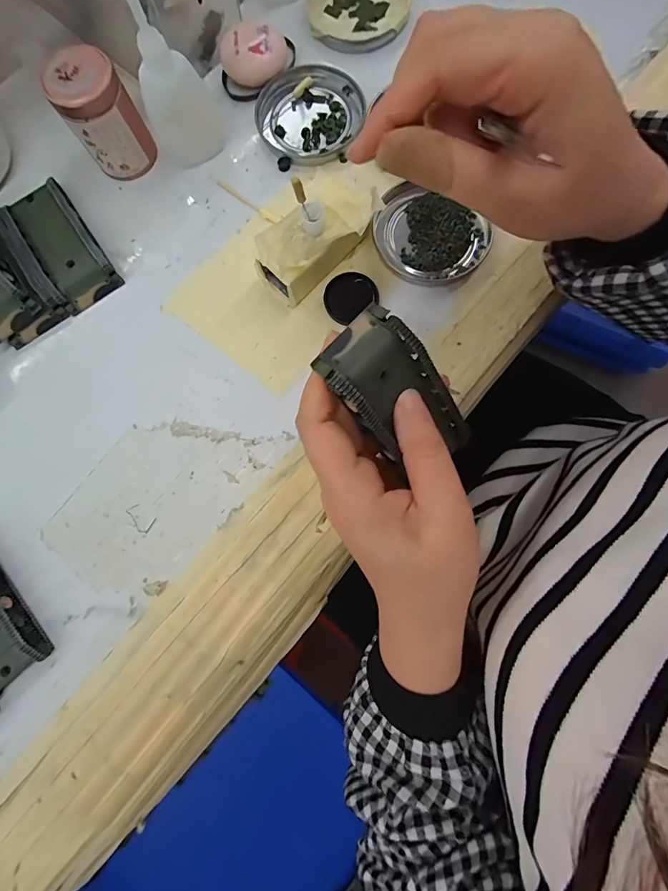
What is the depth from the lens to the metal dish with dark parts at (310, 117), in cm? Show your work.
Edges: (254, 115), (366, 115)
True size parallel to the image plane ≈ 8.4 cm
Size in the image = 366 - 254 = 112 px
Focal length ≈ 410 px
Distance = focal length · true size / size in the image = 410 · 8.4 / 112 = 30.8 cm
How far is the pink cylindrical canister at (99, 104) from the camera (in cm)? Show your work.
Edges: (58, 51), (148, 171)
True size parallel to the image plane ≈ 10.2 cm
Size in the image = √((148 - 58)² + (171 - 51)²) = 150 px
Distance = focal length · true size / size in the image = 410 · 10.2 / 150 = 27.9 cm
